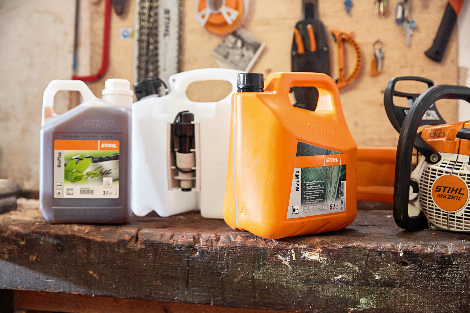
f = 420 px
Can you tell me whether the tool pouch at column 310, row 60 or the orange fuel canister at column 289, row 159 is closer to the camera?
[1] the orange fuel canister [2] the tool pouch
[1]
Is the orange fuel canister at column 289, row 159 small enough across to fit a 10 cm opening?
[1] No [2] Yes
[1]
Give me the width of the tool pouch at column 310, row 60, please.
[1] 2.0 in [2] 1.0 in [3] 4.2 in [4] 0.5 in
[3]
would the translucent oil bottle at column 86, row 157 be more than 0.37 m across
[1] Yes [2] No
[2]
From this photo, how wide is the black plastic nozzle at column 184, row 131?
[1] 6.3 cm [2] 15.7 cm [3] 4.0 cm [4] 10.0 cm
[3]
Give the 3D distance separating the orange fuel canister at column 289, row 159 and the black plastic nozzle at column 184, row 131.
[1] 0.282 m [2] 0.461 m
[1]
